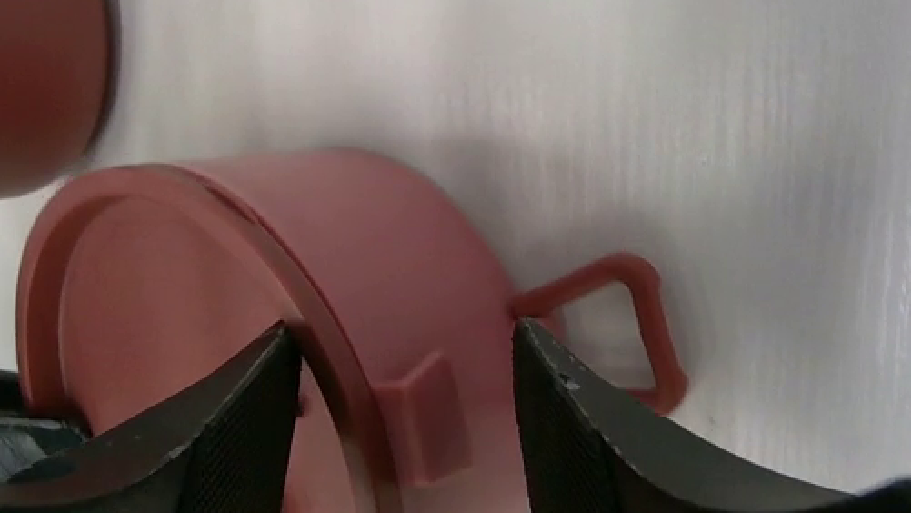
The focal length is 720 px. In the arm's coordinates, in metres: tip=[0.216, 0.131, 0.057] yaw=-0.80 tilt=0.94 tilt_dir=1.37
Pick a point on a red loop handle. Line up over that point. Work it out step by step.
Red loop handle: pixel (622, 268)
Going straight down, the gripper lands at: (403, 330)
Offset right in the picture ≈ 0.029 m
Offset up in the picture ≈ 0.010 m
Picture right, in the arm's axes = (cos(yaw), sin(yaw)) = (cos(-0.80), sin(-0.80)) = (0.697, -0.717)
Picture up, in the arm's axes = (-sin(yaw), cos(yaw)) = (0.717, 0.697)
Move = offset right · picture right + offset up · picture up = 0.029 · (0.697, -0.717) + 0.010 · (0.717, 0.697) = (0.027, -0.014) m
Target = tip + move = (0.216, 0.131) + (0.027, -0.014) = (0.243, 0.117) m
Length of the move = √(0.027² + (-0.014)²) = 0.030 m
Lined up before moving (within 0.02 m)? 0.030 ≥ 0.02, so no
